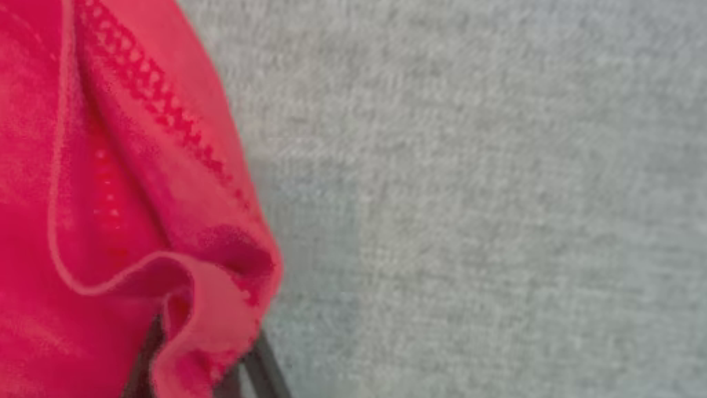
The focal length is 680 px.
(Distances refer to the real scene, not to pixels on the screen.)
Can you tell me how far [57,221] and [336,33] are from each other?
5.0cm

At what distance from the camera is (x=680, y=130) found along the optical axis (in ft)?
0.38

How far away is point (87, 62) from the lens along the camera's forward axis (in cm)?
9.1

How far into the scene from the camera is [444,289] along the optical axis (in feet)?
0.35

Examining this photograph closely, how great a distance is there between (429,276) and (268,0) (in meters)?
0.05

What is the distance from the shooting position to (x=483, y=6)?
11.0 cm

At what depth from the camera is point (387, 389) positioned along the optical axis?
0.10m

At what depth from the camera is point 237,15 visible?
0.10 metres

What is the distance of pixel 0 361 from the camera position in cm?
9.3

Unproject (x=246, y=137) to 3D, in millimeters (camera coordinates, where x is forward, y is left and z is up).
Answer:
(101, 16, 9)

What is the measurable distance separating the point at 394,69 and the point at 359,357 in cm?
4.3

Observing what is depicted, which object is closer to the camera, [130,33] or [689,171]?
[130,33]

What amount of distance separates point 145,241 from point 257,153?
0.84 inches

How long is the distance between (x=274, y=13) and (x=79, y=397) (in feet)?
0.21

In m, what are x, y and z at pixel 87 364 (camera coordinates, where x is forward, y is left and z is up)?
(0.094, 0.039, -0.025)

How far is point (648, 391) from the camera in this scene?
11.3 centimetres

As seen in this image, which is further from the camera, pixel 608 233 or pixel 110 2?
pixel 608 233

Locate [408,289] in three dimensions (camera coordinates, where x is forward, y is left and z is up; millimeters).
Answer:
(106, -8, -14)

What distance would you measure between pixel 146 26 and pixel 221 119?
0.02 metres

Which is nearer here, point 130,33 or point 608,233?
point 130,33

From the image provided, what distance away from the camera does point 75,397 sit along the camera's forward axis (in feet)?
0.31
